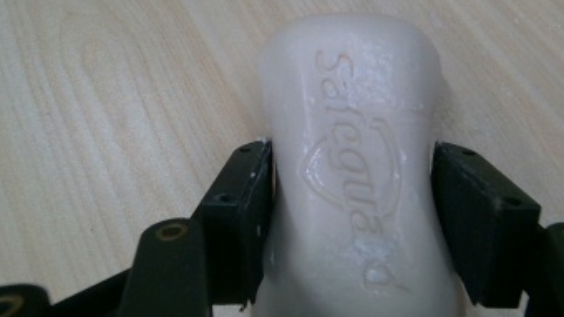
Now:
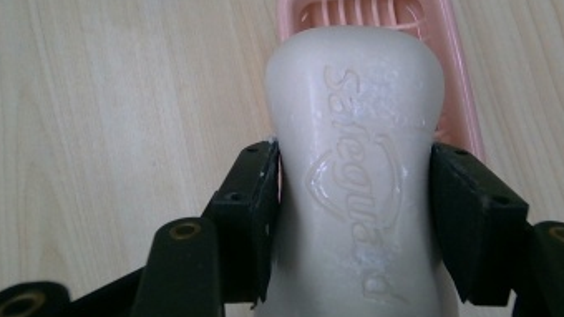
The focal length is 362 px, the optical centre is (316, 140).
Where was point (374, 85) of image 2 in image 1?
moved
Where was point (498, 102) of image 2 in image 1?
out of view
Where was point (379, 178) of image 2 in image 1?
moved
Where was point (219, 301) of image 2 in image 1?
on the gripper
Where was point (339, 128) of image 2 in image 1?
moved
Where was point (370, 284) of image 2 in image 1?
moved
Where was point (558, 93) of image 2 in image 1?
out of view
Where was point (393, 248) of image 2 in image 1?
moved
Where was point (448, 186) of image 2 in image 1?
on the gripper
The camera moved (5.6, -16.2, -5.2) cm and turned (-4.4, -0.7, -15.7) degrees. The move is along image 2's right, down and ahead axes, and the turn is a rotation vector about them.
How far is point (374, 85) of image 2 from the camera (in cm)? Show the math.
Same point in image 1: it moved, so can't triangulate
Depth ≈ 8.2 cm
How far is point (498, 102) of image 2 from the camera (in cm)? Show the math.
Same point in image 1: out of view, so can't triangulate
Depth ≈ 20.2 cm
